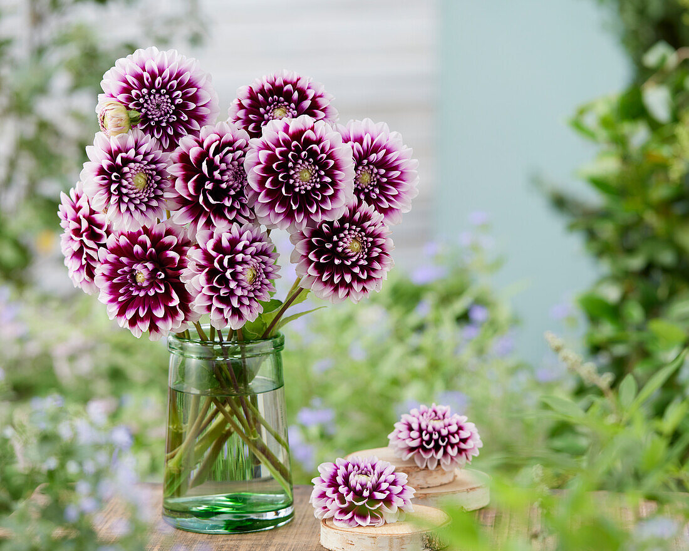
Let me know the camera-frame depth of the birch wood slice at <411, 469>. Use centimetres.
Roughly 106.2 centimetres.
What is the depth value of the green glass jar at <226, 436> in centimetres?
Close to 100.1 centimetres.
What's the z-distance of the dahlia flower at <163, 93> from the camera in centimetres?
Its depth is about 95.4 centimetres.
